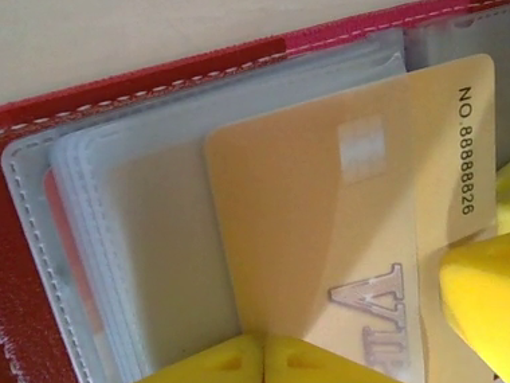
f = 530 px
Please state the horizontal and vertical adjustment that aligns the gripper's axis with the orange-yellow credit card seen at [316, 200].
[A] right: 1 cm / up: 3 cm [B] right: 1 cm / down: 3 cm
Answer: [A] right: 1 cm / up: 3 cm
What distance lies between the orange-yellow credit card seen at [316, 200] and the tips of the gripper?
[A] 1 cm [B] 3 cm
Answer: [B] 3 cm
